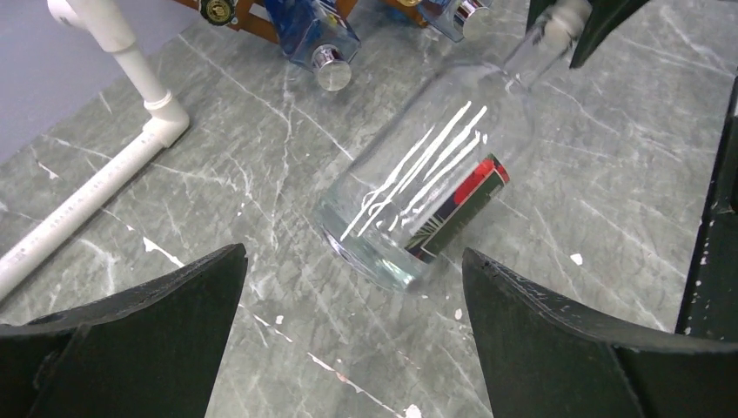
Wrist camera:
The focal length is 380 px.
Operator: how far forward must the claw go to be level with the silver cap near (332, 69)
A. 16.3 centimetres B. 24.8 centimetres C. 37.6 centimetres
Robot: B.
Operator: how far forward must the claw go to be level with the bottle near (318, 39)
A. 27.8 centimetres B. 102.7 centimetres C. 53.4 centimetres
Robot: A.
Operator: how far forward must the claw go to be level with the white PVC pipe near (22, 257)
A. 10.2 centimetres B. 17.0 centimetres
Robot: A.
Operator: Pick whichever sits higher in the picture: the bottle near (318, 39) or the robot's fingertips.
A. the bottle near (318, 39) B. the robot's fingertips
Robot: A.
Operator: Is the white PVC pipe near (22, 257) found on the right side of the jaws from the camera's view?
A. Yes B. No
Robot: B.
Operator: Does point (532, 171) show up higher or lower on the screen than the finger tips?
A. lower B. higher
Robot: B.
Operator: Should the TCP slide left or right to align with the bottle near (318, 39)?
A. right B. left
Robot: B.
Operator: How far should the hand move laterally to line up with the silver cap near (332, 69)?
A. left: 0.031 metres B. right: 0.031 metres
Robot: A.
